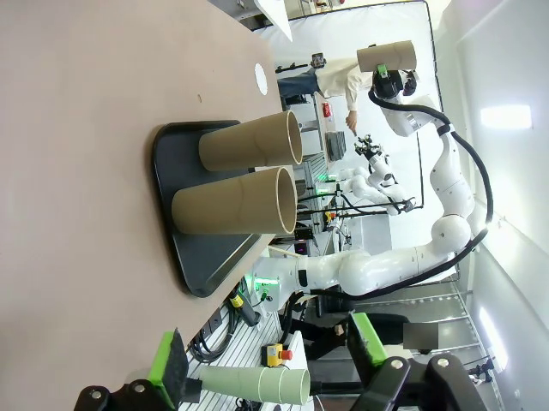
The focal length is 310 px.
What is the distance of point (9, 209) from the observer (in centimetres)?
19.2

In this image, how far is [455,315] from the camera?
3.817m

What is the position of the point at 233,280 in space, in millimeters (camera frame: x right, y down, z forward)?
(-67, 132, 589)

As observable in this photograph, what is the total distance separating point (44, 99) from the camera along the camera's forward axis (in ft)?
0.731

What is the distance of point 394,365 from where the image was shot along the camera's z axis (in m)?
0.099

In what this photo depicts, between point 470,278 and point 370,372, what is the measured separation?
16.443 feet

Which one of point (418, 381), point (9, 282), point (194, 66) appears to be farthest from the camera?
point (194, 66)

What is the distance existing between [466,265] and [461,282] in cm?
28.0

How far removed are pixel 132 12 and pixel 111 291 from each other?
0.361 metres

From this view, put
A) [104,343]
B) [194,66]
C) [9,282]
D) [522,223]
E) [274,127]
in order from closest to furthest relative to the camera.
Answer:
[9,282] → [104,343] → [274,127] → [194,66] → [522,223]

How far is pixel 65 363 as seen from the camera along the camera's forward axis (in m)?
0.224

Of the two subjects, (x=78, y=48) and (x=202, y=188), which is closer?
(x=78, y=48)

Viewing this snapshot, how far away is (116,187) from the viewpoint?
1.054 ft

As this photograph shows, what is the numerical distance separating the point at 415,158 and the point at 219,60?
10.522ft

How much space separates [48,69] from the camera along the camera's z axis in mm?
223

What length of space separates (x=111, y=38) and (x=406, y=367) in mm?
416

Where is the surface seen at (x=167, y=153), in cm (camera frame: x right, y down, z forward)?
(-14.2, -8.2, 41.7)

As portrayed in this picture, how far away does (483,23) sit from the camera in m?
2.722

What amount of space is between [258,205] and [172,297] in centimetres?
17.9

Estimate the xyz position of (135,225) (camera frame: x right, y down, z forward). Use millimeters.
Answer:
(-159, 16, 350)

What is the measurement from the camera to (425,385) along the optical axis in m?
0.093

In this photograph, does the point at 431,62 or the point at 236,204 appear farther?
the point at 431,62

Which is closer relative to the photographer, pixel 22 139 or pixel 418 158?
pixel 22 139
